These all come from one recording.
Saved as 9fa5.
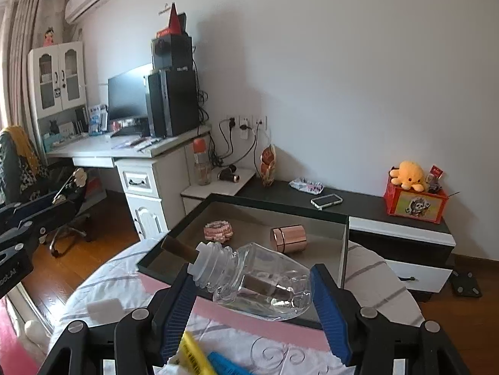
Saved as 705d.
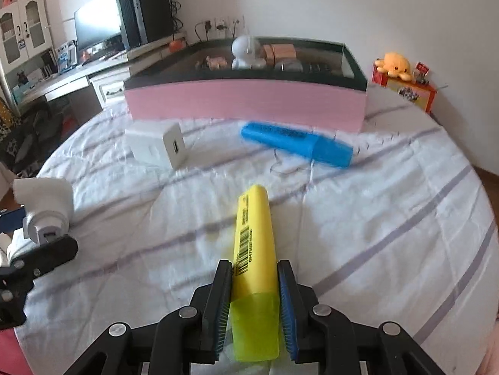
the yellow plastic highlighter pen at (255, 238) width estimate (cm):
2.1
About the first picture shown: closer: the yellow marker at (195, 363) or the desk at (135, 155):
yellow marker
